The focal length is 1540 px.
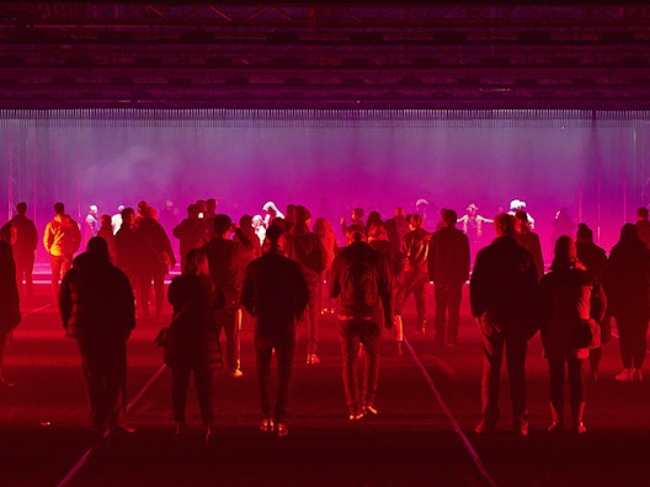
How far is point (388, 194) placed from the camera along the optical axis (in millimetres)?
48183

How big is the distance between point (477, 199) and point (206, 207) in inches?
909

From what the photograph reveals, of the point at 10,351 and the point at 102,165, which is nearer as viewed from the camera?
the point at 10,351

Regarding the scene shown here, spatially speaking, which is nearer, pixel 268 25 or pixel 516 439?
pixel 516 439

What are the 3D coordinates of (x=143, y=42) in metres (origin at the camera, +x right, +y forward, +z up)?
(-3.30, 27.99, 3.66)

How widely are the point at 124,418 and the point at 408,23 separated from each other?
16780mm

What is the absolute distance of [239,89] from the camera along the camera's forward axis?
137ft

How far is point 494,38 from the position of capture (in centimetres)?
3120

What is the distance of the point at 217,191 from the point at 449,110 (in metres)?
7.60

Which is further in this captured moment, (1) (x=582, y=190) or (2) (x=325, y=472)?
(1) (x=582, y=190)

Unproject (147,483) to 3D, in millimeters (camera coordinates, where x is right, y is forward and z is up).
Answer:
(-1308, 11245, -1770)

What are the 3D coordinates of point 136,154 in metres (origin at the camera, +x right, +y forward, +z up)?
(-5.91, 48.00, 2.79)

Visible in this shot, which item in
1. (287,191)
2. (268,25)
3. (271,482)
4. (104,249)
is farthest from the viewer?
(287,191)

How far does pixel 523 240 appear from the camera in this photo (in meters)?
22.1

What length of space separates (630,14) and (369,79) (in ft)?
28.5

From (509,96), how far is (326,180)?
790 cm

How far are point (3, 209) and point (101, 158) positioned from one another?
3.47 metres

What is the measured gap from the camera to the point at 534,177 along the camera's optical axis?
1913 inches

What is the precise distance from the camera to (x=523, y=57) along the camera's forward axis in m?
37.5

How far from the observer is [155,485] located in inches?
440

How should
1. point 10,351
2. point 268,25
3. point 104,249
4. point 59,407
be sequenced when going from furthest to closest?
point 268,25 → point 10,351 → point 59,407 → point 104,249

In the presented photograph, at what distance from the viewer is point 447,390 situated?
1727 cm

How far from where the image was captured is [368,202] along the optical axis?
48.5 metres
